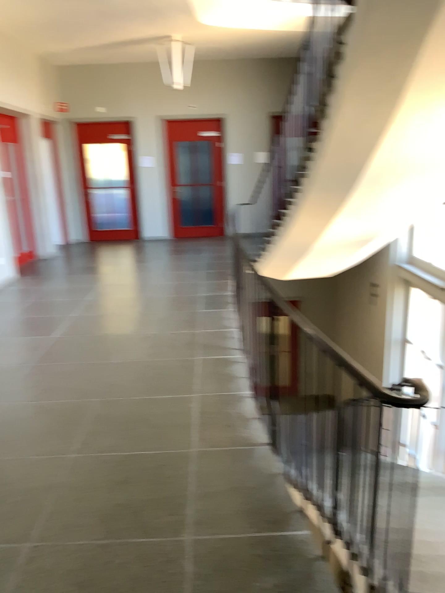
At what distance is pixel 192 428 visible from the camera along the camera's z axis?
3.01 metres

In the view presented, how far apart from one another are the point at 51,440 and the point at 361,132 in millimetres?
3085

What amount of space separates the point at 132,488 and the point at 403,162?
3321 mm

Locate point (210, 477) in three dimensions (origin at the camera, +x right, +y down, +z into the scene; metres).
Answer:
(-0.05, 0.96, 2.54)

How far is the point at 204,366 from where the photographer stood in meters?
3.92

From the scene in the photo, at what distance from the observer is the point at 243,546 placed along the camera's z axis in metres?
2.07

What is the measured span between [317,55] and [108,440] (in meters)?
2.87

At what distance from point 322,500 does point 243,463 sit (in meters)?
1.41

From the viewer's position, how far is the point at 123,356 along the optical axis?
414cm

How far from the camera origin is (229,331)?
461cm

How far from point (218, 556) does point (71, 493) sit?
33.0 inches

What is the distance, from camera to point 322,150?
4098mm

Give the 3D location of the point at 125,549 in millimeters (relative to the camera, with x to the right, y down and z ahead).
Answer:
(-406, 1093, 2084)

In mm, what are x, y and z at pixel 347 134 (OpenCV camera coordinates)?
(983, -1214, 3854)

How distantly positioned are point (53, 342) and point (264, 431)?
7.77 ft

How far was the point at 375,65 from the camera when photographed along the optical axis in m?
3.13

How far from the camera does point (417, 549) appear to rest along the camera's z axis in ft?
8.36

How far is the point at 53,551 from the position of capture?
2.08 m
